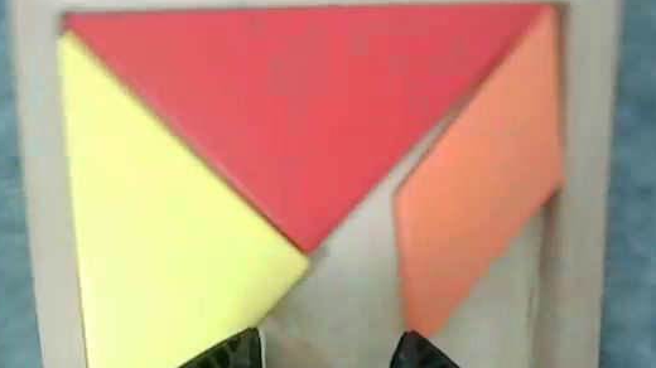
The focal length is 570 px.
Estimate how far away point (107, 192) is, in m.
0.13
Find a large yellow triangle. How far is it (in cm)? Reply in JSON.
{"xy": [155, 282], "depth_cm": 13.7}
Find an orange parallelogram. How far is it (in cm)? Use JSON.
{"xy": [477, 194], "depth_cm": 13.2}
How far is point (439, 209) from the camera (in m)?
0.13
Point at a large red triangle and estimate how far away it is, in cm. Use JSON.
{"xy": [300, 106], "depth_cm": 12.9}
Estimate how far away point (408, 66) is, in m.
0.13
